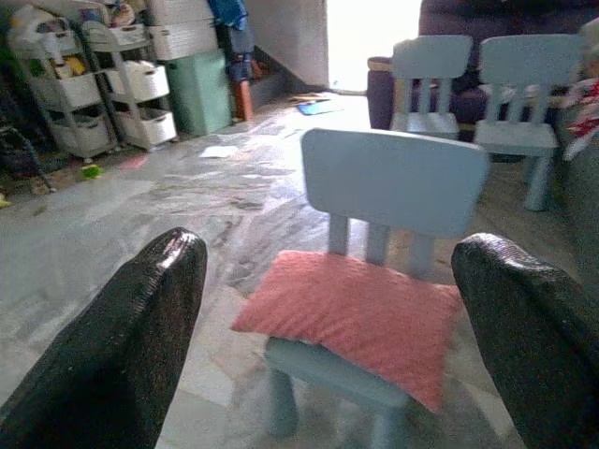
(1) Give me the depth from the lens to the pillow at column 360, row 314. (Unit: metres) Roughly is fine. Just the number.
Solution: 0.69
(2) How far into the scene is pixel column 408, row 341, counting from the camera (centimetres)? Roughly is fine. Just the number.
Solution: 65
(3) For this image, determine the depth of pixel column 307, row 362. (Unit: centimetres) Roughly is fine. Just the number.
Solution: 70
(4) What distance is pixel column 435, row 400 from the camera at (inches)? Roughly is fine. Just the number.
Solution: 24
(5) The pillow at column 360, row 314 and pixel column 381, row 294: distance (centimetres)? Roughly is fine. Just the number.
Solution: 6
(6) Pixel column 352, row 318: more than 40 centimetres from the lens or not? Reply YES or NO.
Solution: YES
